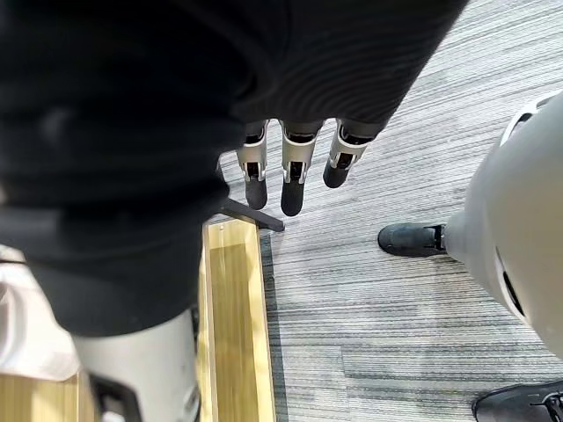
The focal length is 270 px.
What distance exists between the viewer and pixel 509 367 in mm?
442

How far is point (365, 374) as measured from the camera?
1.753 ft

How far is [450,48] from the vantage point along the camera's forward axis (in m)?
0.547

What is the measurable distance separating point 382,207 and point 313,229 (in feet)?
0.513

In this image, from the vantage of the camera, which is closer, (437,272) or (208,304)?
(208,304)

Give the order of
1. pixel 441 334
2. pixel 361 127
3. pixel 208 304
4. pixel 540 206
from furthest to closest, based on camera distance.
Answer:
pixel 441 334 > pixel 208 304 > pixel 540 206 > pixel 361 127

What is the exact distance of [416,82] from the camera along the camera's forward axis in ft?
1.856

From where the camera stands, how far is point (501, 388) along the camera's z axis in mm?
443

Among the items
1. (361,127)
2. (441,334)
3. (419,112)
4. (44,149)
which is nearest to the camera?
(44,149)

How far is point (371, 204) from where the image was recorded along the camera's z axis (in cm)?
57.1

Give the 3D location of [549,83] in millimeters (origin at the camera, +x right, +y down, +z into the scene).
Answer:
(499, -252, 465)

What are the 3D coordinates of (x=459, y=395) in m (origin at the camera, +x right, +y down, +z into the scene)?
(0.329, 0.306, 0.466)

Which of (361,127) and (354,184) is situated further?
(354,184)

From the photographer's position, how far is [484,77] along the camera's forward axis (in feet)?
1.684

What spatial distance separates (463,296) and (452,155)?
0.882ft

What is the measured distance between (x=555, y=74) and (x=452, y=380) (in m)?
0.584

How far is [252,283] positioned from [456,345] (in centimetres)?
39.2

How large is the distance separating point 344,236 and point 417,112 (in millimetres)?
303

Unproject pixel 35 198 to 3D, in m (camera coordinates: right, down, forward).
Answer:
(-0.035, -0.004, 0.039)

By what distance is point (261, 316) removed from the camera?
54.3 cm

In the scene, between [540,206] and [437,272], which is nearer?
[540,206]

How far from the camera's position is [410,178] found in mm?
544

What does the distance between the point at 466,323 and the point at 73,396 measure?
57.9 cm
